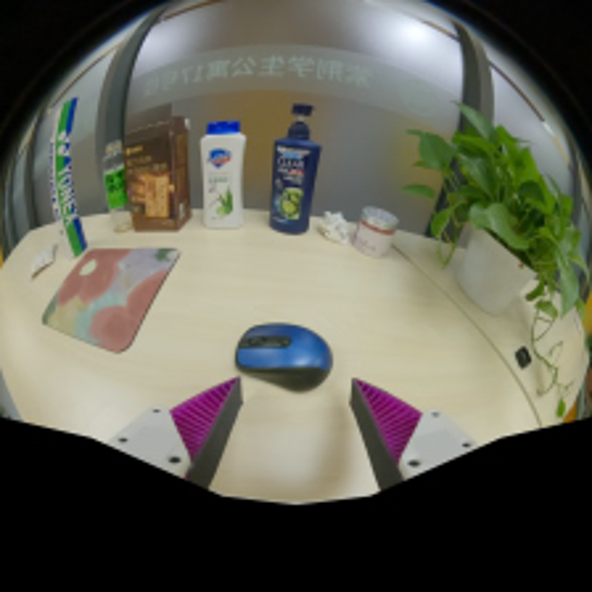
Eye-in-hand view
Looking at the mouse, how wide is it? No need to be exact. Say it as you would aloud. five centimetres
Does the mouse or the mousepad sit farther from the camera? the mousepad
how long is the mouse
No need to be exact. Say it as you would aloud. nine centimetres
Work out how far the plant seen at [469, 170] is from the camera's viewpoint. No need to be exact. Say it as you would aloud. twenty centimetres
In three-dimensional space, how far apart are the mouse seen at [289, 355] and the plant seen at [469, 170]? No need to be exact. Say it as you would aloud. thirty-two centimetres
